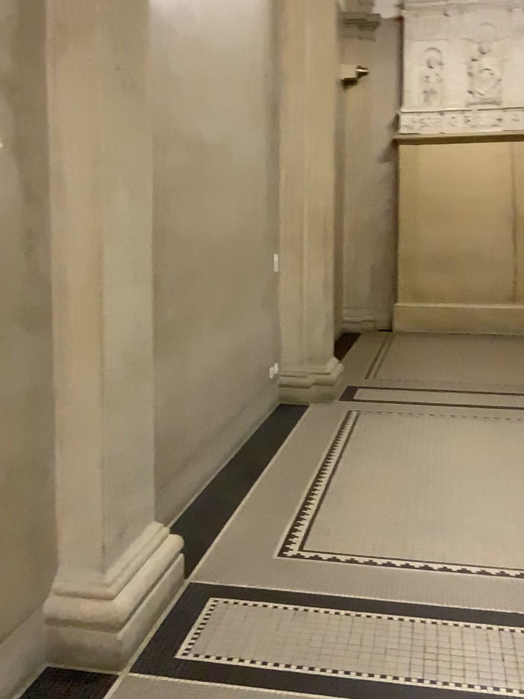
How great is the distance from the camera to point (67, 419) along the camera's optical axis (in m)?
2.96

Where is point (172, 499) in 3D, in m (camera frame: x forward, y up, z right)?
(4.43, -0.75, -0.45)

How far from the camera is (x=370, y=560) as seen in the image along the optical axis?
3853mm

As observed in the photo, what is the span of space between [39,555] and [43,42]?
1698 millimetres

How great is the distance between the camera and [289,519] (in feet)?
14.2

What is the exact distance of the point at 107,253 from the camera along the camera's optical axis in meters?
3.03

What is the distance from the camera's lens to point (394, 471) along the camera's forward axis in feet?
16.5

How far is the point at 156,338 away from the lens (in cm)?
415

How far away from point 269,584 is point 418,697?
96cm

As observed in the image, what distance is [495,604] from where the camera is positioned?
135 inches

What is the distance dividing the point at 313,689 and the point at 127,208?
1.75 m

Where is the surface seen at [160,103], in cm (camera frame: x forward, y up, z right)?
(399, 116, -48)

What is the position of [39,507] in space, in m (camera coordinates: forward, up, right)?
(2.93, -0.53, -0.75)

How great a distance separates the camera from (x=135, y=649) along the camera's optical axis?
3057 millimetres

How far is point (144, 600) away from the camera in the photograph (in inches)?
127
